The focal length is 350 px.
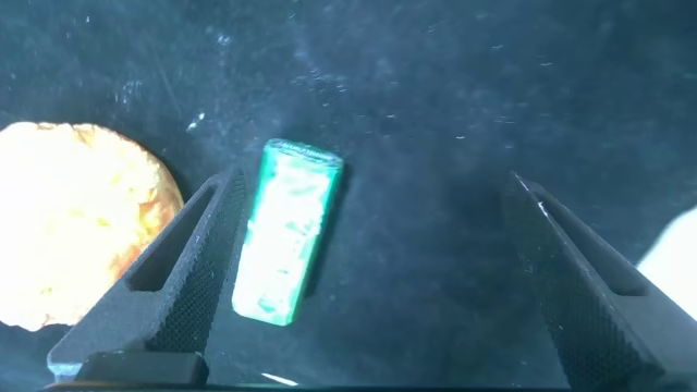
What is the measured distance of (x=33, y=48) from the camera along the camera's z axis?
0.446 ft

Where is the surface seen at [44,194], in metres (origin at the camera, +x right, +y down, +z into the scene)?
(-0.100, -0.002, 0.116)

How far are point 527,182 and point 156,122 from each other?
0.14m

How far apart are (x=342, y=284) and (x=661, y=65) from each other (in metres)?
0.15

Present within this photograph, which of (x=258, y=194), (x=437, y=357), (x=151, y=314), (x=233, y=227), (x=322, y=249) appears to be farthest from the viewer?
(x=437, y=357)

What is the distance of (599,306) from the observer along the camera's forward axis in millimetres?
77

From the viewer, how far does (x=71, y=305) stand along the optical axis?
0.12 metres

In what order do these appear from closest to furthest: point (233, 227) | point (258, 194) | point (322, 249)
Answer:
point (233, 227)
point (258, 194)
point (322, 249)

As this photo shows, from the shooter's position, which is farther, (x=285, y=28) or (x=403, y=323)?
(x=403, y=323)

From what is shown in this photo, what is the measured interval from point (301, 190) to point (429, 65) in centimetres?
6.7

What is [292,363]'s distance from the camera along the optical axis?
7.50 inches

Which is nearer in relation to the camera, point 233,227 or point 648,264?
point 233,227

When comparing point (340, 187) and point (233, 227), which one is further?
point (340, 187)

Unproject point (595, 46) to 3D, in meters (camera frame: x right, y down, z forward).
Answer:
(0.091, -0.056, 0.127)

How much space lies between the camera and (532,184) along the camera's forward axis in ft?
0.38

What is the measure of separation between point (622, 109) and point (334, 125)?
111mm

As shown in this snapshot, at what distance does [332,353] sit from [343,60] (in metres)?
0.14

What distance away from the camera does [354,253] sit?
164mm

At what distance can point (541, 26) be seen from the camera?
0.13m

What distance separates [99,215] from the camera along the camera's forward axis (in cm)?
12.1

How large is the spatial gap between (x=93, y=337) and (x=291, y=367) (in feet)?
0.47

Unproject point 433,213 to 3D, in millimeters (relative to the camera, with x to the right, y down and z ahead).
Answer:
(38, 6, 154)

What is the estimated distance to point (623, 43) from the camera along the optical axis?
0.416ft
